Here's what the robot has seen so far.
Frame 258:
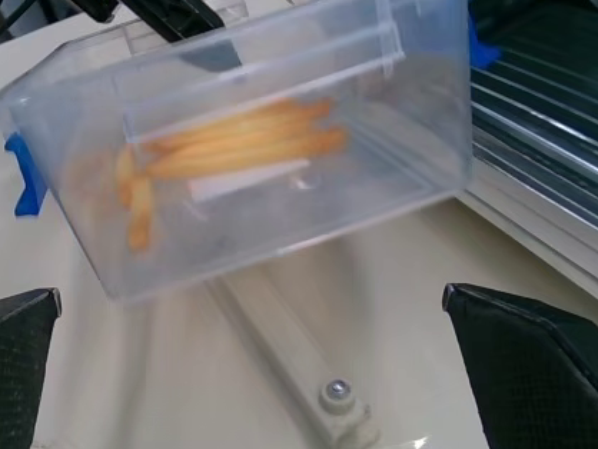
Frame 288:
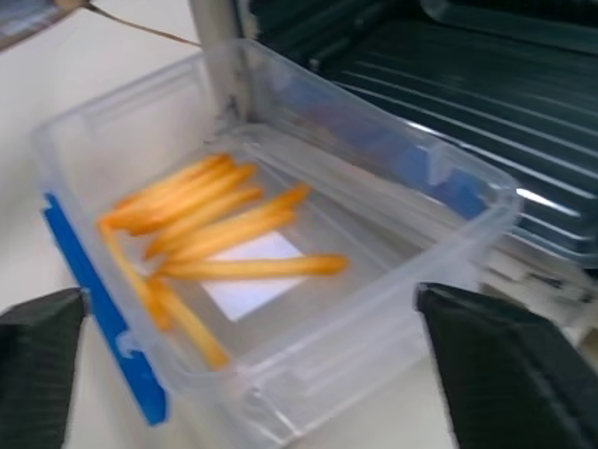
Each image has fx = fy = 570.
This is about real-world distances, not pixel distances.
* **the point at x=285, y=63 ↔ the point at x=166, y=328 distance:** 158 millimetres
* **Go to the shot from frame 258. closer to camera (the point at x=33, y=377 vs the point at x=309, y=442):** The point at x=33, y=377
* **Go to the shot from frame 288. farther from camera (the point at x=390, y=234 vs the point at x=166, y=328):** The point at x=390, y=234
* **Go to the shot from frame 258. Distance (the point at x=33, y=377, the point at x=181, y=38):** 254 millimetres
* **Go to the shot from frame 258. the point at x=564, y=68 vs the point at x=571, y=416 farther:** The point at x=564, y=68
